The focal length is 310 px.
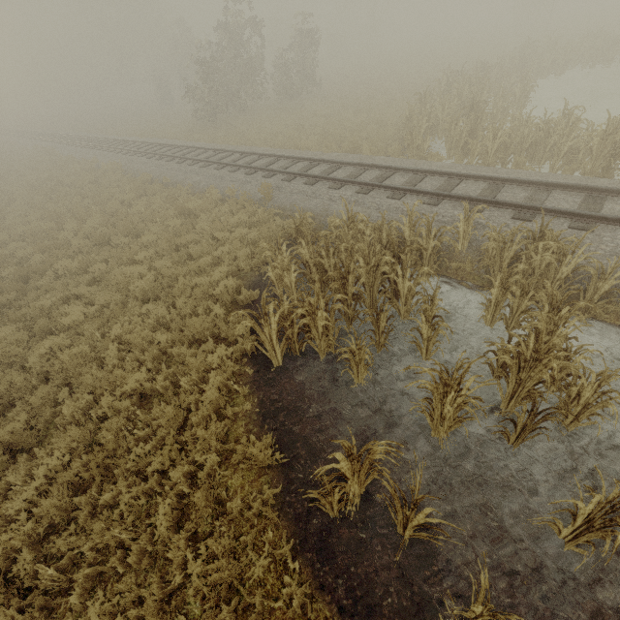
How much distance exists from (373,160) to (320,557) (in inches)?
537

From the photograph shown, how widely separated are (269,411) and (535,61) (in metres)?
28.1

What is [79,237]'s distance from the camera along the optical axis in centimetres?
1243

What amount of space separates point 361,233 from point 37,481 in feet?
26.3

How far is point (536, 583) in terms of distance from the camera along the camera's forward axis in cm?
371

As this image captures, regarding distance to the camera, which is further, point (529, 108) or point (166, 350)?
point (529, 108)

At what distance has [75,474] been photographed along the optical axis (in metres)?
5.26

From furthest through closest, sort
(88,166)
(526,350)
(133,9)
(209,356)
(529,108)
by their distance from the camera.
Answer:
(133,9) → (88,166) → (529,108) → (209,356) → (526,350)

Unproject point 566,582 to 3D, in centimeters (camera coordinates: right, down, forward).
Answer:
(304, 324, 368)

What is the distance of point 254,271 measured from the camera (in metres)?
9.48

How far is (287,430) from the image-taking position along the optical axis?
5586 millimetres

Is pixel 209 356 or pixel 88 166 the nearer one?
pixel 209 356

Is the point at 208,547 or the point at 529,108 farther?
the point at 529,108

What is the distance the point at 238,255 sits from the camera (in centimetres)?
966

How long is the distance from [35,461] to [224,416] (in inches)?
134

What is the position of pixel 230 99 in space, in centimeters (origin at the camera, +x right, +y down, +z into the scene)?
(-717, -1890, 2781)

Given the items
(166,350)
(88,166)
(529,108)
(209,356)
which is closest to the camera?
(209,356)

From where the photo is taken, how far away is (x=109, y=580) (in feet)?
14.3

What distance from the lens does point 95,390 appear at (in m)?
6.80

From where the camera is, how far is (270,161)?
14867 mm
